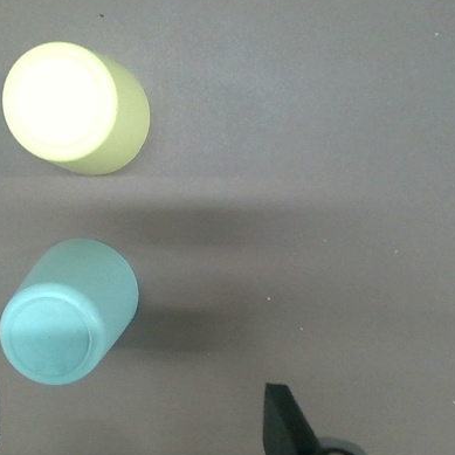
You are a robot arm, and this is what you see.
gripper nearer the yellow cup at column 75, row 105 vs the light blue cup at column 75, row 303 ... light blue cup
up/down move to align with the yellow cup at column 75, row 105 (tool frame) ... 11.2 cm up
